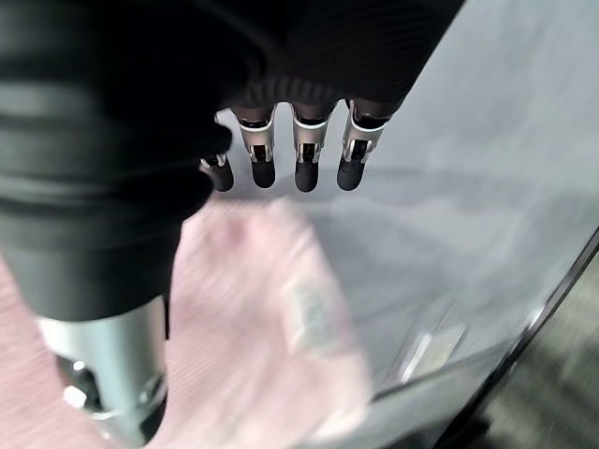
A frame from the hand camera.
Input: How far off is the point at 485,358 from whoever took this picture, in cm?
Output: 67.1 cm
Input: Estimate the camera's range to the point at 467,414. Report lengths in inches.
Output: 31.7 in
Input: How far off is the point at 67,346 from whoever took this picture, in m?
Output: 0.064 m
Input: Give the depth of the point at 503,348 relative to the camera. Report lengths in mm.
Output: 680 mm
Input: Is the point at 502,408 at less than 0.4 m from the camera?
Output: No
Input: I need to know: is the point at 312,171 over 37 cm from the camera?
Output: No
